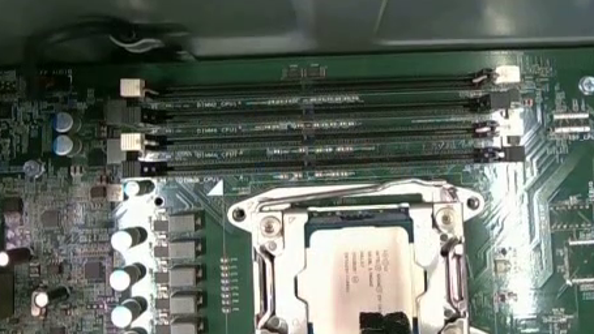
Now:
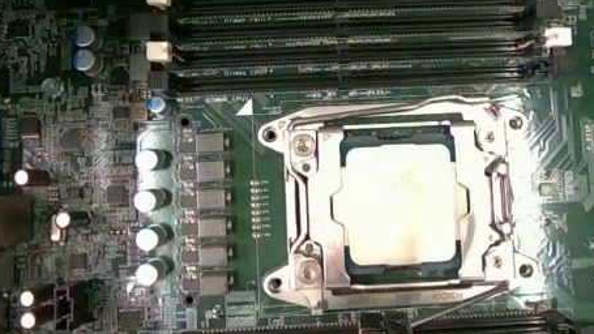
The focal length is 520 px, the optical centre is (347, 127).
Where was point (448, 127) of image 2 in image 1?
[407, 209]
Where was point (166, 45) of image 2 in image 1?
[139, 136]
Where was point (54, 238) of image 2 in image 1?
[34, 313]
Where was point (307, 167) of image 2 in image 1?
[274, 246]
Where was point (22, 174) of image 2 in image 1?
[4, 256]
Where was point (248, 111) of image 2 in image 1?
[219, 191]
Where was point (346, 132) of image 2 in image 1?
[311, 213]
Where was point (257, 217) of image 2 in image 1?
[227, 293]
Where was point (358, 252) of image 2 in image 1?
[320, 328]
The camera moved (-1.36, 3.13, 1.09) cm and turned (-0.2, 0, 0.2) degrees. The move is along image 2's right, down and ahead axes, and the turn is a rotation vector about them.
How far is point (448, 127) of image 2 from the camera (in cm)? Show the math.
Match in image 1: (407, 209)
Lens distortion: small
Corrected for the turn = (407, 209) rotated by (0.2, 0, -0.2) degrees = (407, 207)
Shift in y = 207 - 127 = 80 px
Pixels from centre = 207 - 127 = 80 px
Depth = (focal length × move down - pixels from centre × move ahead) / shift = (520 × 3.13 - 80 × 1.09) / 80 = (1627.6 - 87.2) / 80 = 1540.4 / 80 = 19.3 cm
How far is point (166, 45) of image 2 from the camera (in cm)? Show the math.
Match in image 1: (139, 136)
Lens distortion: small
Corrected for the turn = (139, 136) rotated by (0.2, 0, -0.2) degrees = (139, 135)
Shift in y = 135 - 45 = 90 px
Pixels from centre = 135 - 127 = 8 px
Depth = (focal length × move down - pixels from centre × move ahead) / shift = (520 × 3.13 - 8 × 1.09) / 90 = (1627.6 - 8.72) / 90 = 1618.88 / 90 = 18.0 cm
